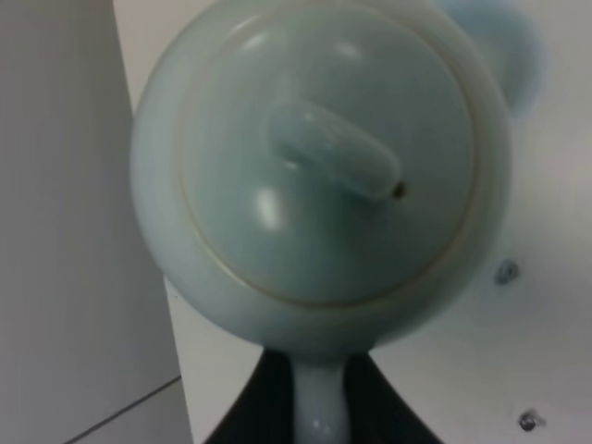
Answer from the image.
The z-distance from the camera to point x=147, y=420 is 48.0 cm.
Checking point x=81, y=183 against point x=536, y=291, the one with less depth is point x=536, y=291.
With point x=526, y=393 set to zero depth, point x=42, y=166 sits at 14.5 cm.
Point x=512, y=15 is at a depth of 24.1 cm.
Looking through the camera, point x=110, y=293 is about 45.2 cm away.
